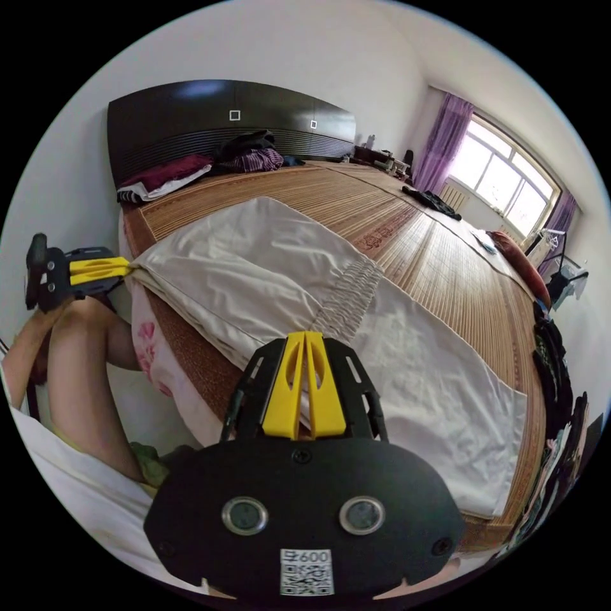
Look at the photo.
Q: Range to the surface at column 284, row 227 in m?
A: 0.404
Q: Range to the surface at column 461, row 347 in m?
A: 0.287
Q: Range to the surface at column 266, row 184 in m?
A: 0.676
